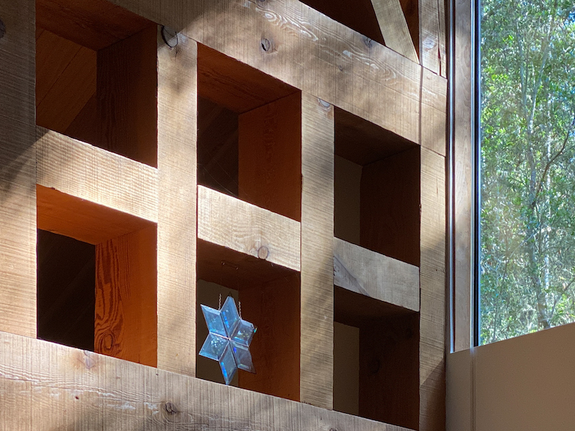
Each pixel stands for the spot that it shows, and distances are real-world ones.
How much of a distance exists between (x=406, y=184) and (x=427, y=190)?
2.8 inches

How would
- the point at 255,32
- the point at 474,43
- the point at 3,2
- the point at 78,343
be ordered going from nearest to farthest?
the point at 3,2, the point at 255,32, the point at 474,43, the point at 78,343

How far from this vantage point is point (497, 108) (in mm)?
3831

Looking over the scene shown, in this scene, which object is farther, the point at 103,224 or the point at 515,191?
the point at 515,191

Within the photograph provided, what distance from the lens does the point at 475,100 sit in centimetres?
388

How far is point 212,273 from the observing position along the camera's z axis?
3.39 metres

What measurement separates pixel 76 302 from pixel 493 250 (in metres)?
1.67

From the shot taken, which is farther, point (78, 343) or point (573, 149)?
point (78, 343)

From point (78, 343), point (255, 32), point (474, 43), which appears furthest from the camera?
point (78, 343)

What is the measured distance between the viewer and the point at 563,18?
373cm

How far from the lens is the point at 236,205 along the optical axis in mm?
3207

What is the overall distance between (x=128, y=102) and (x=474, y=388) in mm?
1353

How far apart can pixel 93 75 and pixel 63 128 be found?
0.32 meters

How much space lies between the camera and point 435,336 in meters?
3.68

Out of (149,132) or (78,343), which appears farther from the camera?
(78,343)

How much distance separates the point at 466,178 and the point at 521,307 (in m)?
0.46

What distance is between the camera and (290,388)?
3.30 m

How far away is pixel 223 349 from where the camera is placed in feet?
10.2

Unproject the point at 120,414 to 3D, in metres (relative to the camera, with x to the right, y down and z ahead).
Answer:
(-0.38, 0.46, 2.82)

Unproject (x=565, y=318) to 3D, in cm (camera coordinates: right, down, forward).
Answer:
(82, 30, 351)

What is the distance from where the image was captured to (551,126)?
12.1 feet

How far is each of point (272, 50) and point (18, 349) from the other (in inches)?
45.9

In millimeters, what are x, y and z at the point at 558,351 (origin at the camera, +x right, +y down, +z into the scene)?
(772, 387, 3402)
